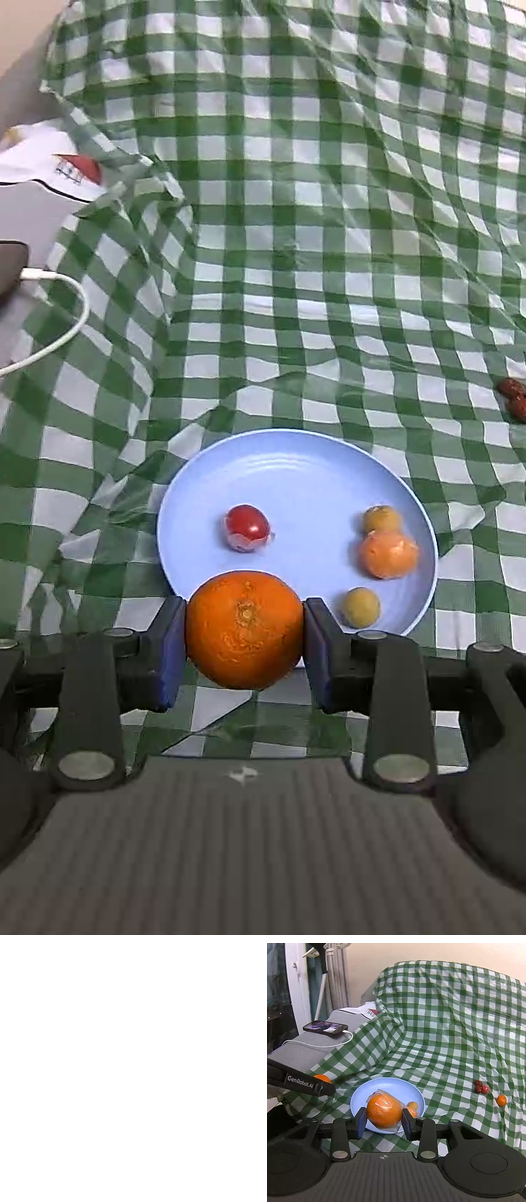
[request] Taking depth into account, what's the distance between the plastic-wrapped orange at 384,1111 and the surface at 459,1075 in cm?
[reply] Around 46.9 centimeters, point to point.
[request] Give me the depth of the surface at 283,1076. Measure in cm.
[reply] About 9.5 centimeters from the camera.
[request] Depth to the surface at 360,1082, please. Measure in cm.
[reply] Maybe 47.0 centimeters.
